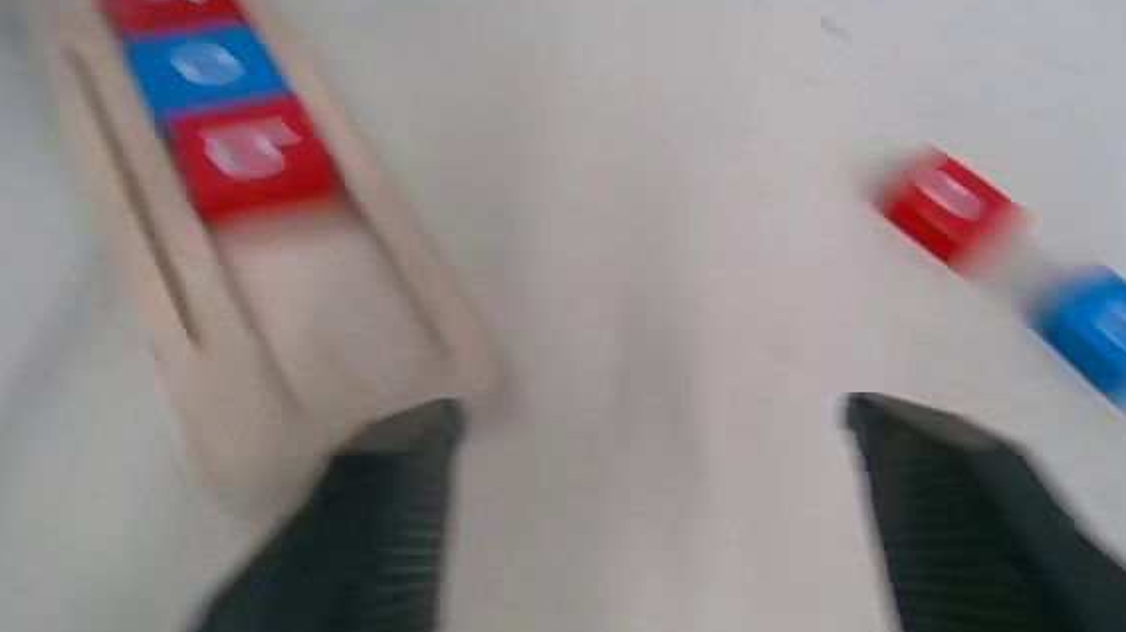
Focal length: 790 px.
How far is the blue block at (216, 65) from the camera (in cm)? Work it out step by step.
Physical size: about 3.1 cm
Edge pixels: (141, 85), (267, 52)
Size in the image = sqrt((267 - 141)^2 + (85 - 52)^2) = 130 px
Distance = focal length * physical size / size in the image = 790 * 3.1 / 130 = 18.8 cm
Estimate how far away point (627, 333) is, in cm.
19.4
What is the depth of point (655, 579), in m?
0.159
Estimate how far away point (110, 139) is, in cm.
18.2
